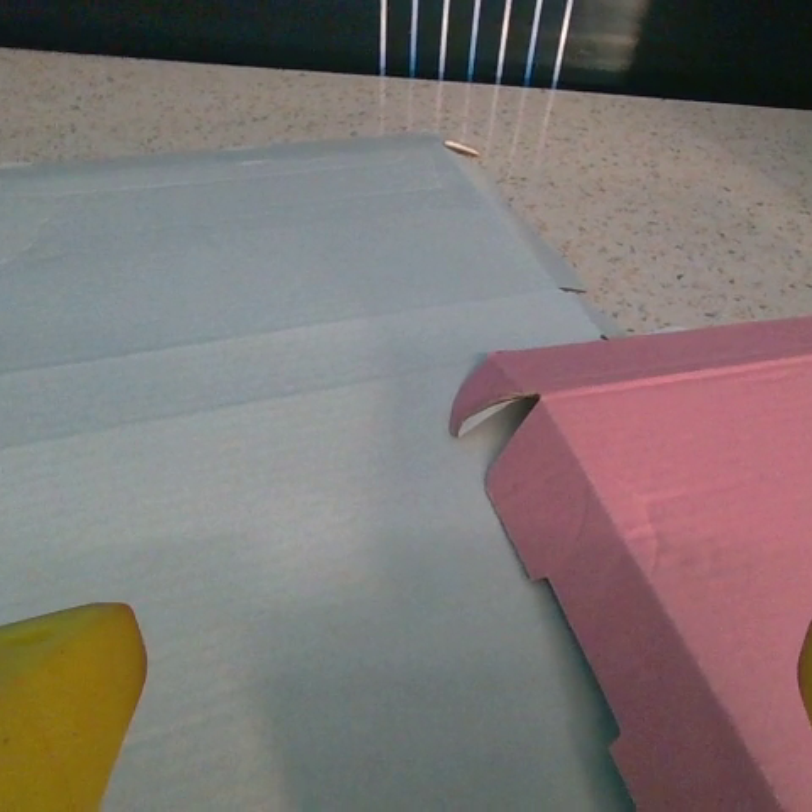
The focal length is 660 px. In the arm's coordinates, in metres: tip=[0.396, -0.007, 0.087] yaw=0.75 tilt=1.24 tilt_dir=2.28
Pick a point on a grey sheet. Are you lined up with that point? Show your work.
Grey sheet: pixel (225, 476)
Where the gripper would land if lowered vertically: (435, 764)
Offset right in the picture ~ -0.059 m
Offset up in the picture ~ 0.066 m
Picture right, in the arm's axes = (cos(yaw), sin(yaw)) = (cos(0.75), sin(0.75)) = (0.732, 0.682)
Picture up, in the arm's axes = (-sin(yaw), cos(yaw)) = (-0.682, 0.732)
Move = offset right * picture right + offset up * picture up = -0.059 * (0.732, 0.682) + 0.066 * (-0.682, 0.732) = (-0.088, 0.008) m
Goal = tip + move = (0.396, -0.007) + (-0.088, 0.008) = (0.308, 0.001) m
Distance to move = sqrt((-0.088)**2 + 0.008**2) = 0.088 m
Lined up (within 0.02 m)? 0.088 >= 0.02, so no
